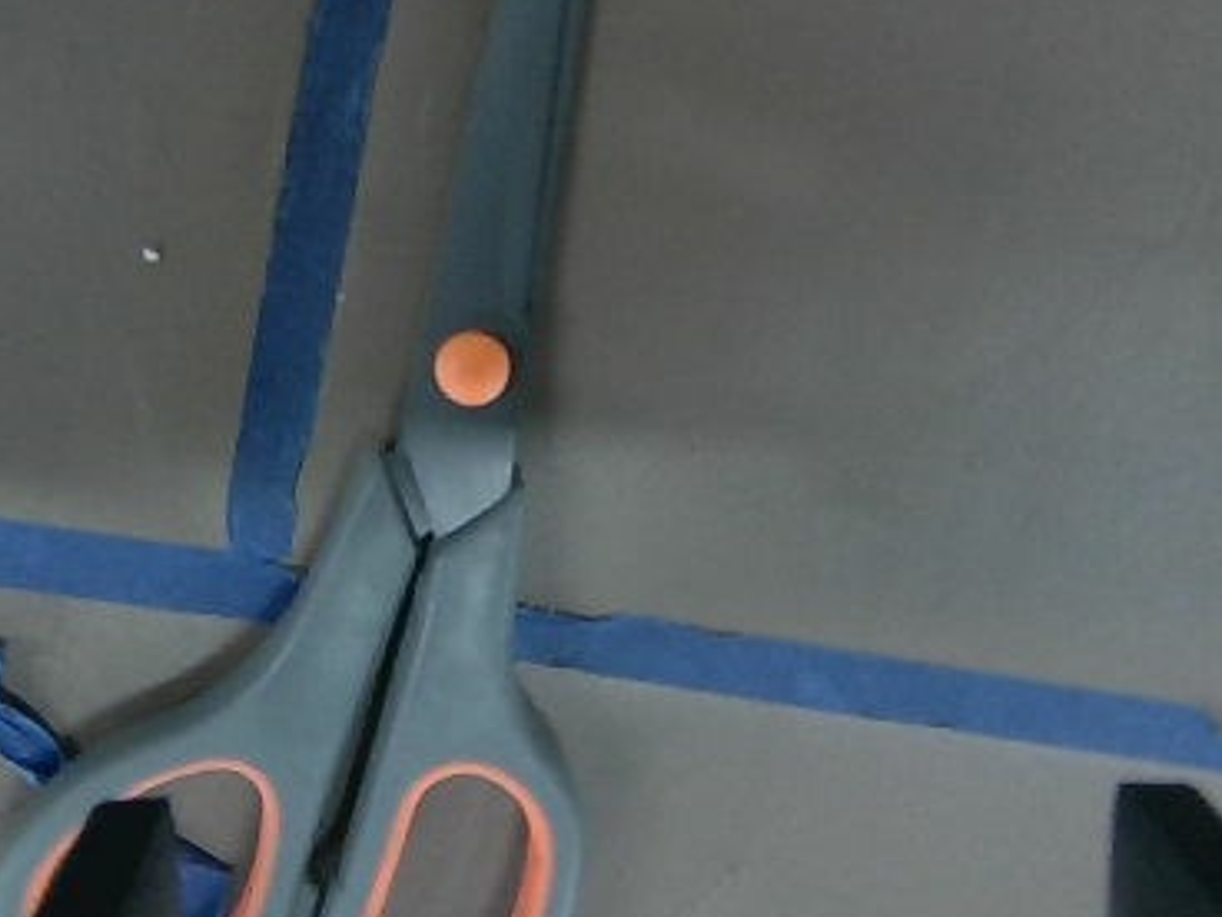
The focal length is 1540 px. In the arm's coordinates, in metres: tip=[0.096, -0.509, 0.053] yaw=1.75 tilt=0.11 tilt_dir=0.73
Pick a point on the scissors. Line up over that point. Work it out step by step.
Scissors: pixel (376, 699)
Where the gripper would land: (578, 609)
Error right in the image ≈ -0.028 m
Error up in the image ≈ -0.011 m
Image right, in the arm's axes = (cos(yaw), sin(yaw)) = (cos(1.75), sin(1.75)) = (-0.178, 0.984)
Image up, in the arm's axes = (-sin(yaw), cos(yaw)) = (-0.984, -0.178)
Move = error right * image right + error up * image up = -0.028 * (-0.178, 0.984) + (-0.011) * (-0.984, -0.178) = (0.016, -0.026) m
Goal = tip + move = (0.096, -0.509) + (0.016, -0.026) = (0.112, -0.535) m
Distance to move = sqrt(0.016^2 + (-0.026)^2) = 0.031 m
Lined up before moving (within 0.02 m)? 0.031 >= 0.02, so no
